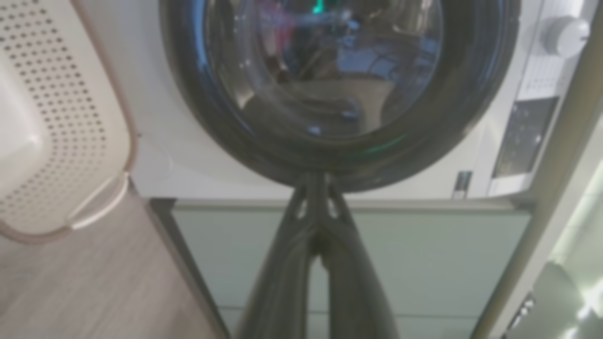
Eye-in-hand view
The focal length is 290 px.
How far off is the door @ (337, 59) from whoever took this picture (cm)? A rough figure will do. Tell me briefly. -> 45 cm or so.
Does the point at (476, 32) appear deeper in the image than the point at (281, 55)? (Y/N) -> N
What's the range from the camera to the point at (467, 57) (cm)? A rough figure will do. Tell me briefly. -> Close to 38 cm.
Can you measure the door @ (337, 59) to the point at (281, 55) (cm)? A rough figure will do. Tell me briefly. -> Straight line: 9 cm.
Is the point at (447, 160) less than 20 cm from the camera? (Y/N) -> N
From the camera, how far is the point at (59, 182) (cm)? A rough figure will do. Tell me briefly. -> 45 cm from the camera.
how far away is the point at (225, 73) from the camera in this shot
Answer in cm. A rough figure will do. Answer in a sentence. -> The depth is 44 cm.
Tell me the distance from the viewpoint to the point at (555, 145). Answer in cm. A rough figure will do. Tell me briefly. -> About 48 cm from the camera.
